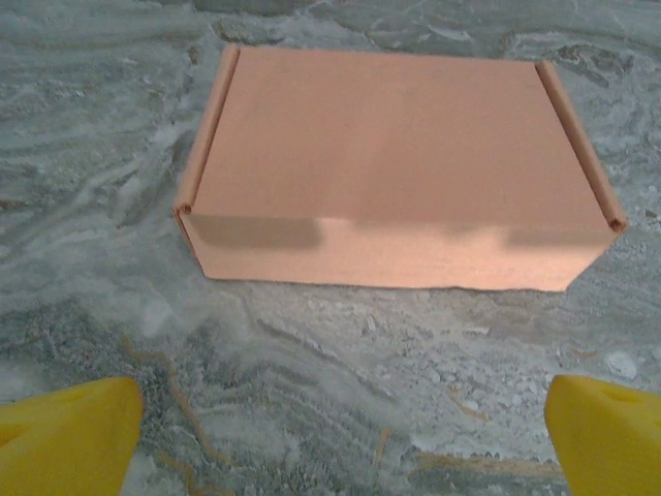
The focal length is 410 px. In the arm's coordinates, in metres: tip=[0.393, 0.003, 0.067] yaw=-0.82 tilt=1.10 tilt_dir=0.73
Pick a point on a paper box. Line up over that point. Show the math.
Paper box: at (398, 165)
Going straight down, the gripper lands at: (336, 446)
Error right in the picture ≈ 0.021 m
Error up in the picture ≈ 0.086 m
Picture right, in the arm's axes = (cos(yaw), sin(yaw)) = (cos(-0.82), sin(-0.82)) = (0.682, -0.731)
Picture up, in the arm's axes = (-sin(yaw), cos(yaw)) = (0.731, 0.682)
Move = error right × picture right + error up × picture up = 0.021 × (0.682, -0.731) + 0.086 × (0.731, 0.682) = (0.077, 0.043) m
Target = tip + move = (0.393, 0.003) + (0.077, 0.043) = (0.470, 0.046) m
Distance to move = √(0.077² + 0.043²) = 0.088 m
Lined up already (within 0.02 m)? 0.088 ≥ 0.02, so no
